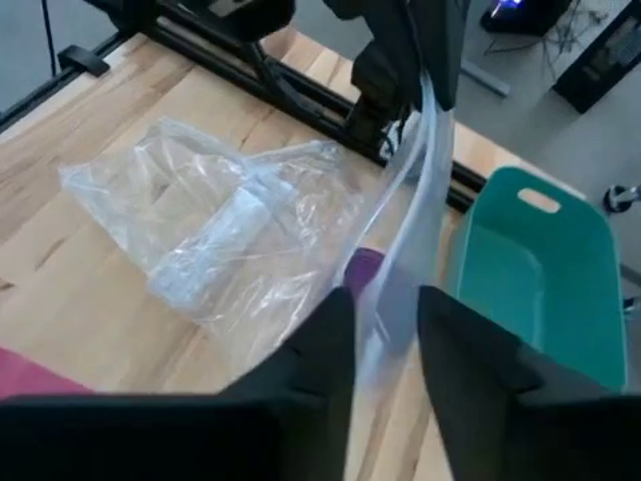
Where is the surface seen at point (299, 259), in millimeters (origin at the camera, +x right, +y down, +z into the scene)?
(-23, 22, 503)

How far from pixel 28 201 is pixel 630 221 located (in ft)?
7.614

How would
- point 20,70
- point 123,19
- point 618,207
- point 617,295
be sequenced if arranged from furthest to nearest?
point 618,207 > point 20,70 > point 123,19 > point 617,295

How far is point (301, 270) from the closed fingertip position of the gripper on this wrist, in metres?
0.389

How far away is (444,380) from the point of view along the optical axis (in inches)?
3.30

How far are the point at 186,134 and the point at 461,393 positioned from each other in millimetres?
530

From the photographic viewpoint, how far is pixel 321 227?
0.558 m

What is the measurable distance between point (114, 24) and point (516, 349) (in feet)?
2.440

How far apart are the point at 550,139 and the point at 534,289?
5.905 ft

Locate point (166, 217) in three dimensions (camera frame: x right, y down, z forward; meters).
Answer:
(-0.168, -0.026, 0.483)

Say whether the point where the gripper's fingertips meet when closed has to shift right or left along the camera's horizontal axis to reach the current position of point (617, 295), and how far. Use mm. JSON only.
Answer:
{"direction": "right", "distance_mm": 339}

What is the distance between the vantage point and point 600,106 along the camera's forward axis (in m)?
2.404

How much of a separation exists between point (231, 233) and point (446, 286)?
28.0 centimetres

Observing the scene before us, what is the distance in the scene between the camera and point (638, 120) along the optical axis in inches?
96.79

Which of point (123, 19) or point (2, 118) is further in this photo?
point (123, 19)

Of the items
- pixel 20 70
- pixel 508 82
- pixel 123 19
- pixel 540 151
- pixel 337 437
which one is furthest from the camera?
pixel 508 82

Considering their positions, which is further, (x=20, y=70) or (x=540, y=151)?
(x=540, y=151)

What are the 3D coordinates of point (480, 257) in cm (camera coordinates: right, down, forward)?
(23.3, 2.4, 62.1)

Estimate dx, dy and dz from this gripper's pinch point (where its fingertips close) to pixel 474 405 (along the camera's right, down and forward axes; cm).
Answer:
(1.0, 0.9, -3.9)

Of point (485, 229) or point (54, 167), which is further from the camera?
point (485, 229)

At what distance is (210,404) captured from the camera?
0.117 feet

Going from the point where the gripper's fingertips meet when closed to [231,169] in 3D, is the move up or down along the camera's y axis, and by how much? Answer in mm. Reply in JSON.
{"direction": "up", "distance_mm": 107}

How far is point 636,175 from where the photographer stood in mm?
2170

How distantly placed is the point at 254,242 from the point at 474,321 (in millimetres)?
396

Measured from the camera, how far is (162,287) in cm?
39.9

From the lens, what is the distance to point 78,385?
411mm

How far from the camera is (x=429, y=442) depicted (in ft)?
1.548
